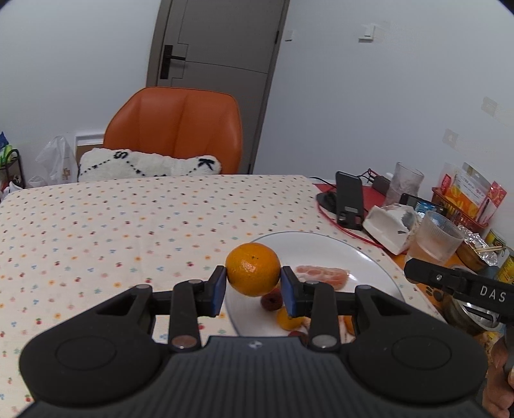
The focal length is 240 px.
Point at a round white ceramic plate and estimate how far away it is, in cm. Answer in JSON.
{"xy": [361, 256], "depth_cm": 29.1}
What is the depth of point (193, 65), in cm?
131.6
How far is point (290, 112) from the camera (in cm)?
142.5
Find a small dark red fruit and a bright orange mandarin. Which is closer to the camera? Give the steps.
Small dark red fruit: pixel (271, 302), depth ≈ 22.5 cm
Bright orange mandarin: pixel (253, 268), depth ≈ 14.6 cm
Comparison: 14.6 < 22.5
Closer: bright orange mandarin
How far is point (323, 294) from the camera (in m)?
0.095
